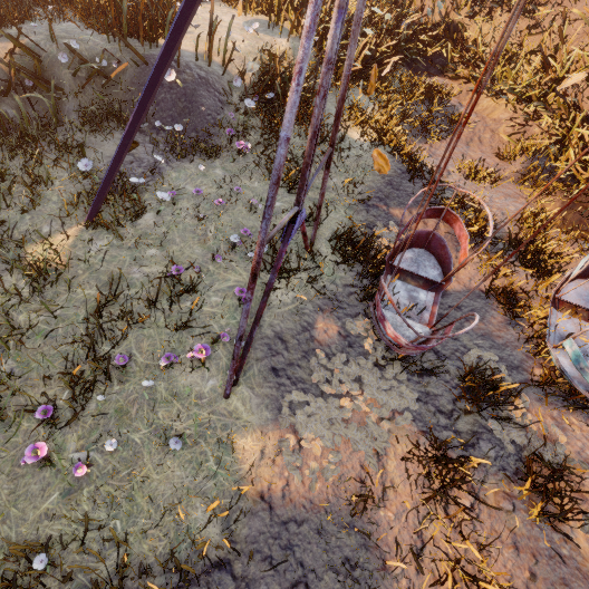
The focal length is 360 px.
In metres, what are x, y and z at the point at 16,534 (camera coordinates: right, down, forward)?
(-2.52, 2.16, 3.25)

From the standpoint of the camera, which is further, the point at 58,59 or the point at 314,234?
the point at 58,59

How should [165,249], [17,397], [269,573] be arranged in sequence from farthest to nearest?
[165,249] → [17,397] → [269,573]

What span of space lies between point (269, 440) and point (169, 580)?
148 centimetres

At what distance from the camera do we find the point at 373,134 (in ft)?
27.4

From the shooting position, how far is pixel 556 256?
699 cm

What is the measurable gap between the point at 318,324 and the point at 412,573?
9.65 feet

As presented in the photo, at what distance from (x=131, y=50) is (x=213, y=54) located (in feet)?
6.40

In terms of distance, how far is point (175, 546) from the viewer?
3415 millimetres

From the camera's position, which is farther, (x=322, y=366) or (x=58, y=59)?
(x=58, y=59)

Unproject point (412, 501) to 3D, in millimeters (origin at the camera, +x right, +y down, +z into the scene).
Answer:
(1285, 2261, 4136)

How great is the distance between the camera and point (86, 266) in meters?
5.18

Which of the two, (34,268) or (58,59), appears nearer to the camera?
(34,268)

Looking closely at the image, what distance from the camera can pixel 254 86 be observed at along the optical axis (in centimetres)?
846

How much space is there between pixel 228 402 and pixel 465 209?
575cm

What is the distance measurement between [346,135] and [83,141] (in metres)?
5.88

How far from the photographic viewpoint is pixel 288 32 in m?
10.6

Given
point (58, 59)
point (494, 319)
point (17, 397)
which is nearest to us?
point (17, 397)

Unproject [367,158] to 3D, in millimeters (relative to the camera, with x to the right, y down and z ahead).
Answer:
(1602, -3016, 7803)

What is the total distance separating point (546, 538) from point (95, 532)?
4.69 metres

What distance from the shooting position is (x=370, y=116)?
29.4ft

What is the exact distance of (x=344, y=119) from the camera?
8.61m

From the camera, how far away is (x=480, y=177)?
350 inches
